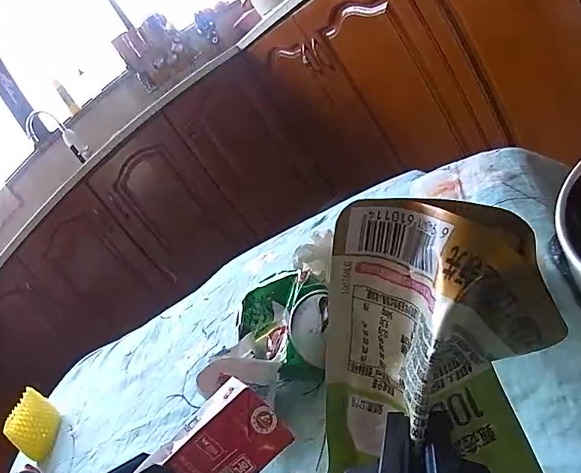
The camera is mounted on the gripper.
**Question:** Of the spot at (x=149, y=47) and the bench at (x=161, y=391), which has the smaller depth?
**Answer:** the bench at (x=161, y=391)

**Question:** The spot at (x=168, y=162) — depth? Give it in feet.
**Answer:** 4.8 feet

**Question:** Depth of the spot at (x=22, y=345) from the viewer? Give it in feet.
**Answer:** 4.4 feet

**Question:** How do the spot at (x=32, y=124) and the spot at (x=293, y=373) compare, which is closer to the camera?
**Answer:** the spot at (x=293, y=373)

